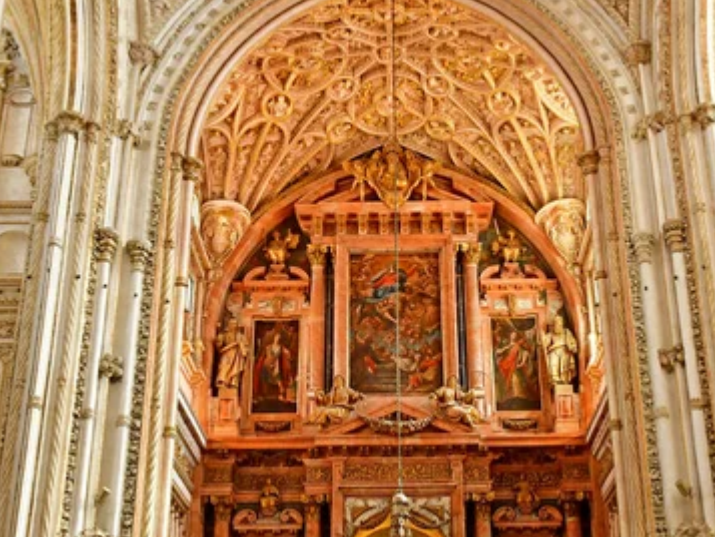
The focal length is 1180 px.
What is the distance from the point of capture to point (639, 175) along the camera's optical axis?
16426 millimetres

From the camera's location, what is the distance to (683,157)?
1557cm

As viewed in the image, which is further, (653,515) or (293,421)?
(293,421)

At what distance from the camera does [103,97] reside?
54.2ft

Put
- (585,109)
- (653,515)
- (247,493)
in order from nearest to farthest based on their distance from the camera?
(653,515), (585,109), (247,493)

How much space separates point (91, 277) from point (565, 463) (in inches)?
420

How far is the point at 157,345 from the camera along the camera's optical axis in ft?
52.2

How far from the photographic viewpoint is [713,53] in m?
15.7

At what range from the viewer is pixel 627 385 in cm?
1603

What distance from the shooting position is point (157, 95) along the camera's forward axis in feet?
57.6

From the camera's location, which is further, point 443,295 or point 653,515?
point 443,295

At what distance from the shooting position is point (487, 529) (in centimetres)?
2164

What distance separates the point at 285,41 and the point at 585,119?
6.18m

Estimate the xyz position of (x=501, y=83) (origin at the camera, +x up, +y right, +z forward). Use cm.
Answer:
(352, 275, 2257)

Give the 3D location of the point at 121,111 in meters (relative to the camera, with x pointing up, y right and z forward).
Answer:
(2.20, -3.31, 16.82)

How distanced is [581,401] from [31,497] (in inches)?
483

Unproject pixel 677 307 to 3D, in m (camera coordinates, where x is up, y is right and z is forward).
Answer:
(-0.50, 4.10, 14.98)

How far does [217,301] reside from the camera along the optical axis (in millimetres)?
23942

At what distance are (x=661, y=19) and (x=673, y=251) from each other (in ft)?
12.3

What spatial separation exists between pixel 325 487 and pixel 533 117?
26.8ft

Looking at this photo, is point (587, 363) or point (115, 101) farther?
point (587, 363)

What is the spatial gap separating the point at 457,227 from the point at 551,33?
7155mm

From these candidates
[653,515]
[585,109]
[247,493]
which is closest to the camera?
[653,515]
